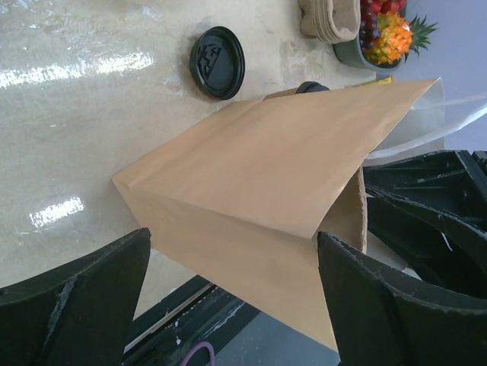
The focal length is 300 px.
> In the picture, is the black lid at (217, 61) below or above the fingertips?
Above
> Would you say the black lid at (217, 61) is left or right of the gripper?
Left
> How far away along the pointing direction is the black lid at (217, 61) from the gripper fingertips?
Around 311 mm
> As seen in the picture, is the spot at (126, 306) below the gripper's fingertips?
Yes
